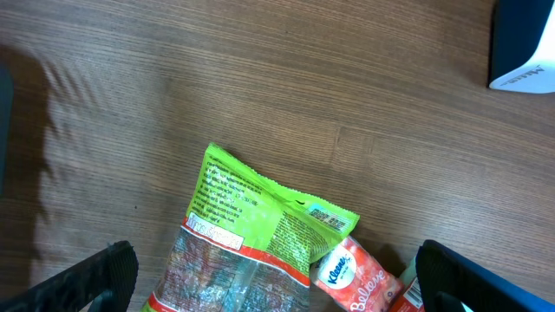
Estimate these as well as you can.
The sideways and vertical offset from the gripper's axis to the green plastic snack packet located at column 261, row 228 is 13 mm to the left and 76 mm down.
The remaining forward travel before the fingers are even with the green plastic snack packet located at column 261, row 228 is 104 mm.
